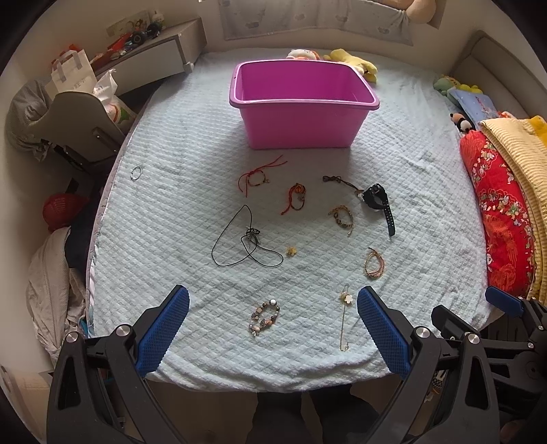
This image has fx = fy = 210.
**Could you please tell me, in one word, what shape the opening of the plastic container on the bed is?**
Rectangular

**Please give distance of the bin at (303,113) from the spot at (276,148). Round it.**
~16 centimeters.

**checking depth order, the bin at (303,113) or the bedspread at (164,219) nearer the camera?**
The bin.

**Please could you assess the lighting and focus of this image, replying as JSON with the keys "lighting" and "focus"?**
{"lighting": "bright", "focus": "mostly sharp"}

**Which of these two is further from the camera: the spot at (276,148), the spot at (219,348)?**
The spot at (276,148).

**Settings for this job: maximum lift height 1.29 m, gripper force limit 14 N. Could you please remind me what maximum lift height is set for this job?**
1.29 m

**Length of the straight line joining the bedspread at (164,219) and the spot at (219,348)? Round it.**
~35 centimeters.

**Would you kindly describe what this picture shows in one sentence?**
A robot's gripper arms reach over a bed with a pale quilted cover, on which a pink plastic bin, a black watch and several bracelets and cords are laid out.

